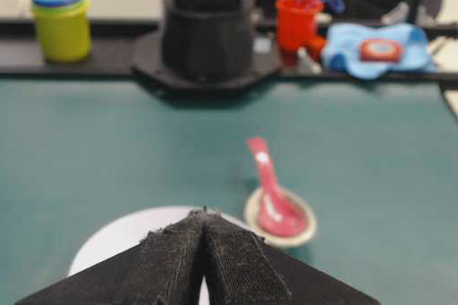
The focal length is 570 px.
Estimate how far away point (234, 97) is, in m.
0.818
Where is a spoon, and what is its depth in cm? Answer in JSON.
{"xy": [270, 193], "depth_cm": 57.3}
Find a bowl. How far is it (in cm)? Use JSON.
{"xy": [294, 232], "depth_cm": 54.6}
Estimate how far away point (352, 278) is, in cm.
52.4
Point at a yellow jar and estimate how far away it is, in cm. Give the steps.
Position in the image: (62, 29)
Opposite edges: (36, 29), (89, 29)
Size in pixels = 89 - 36 = 53 px
Actual size: about 8.1 cm
Distance = focal length * actual size / size in pixels = 570 * 8.1 / 53 = 87.1 cm
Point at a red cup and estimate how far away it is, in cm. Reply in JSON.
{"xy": [297, 22], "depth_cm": 90.3}
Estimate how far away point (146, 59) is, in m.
0.861
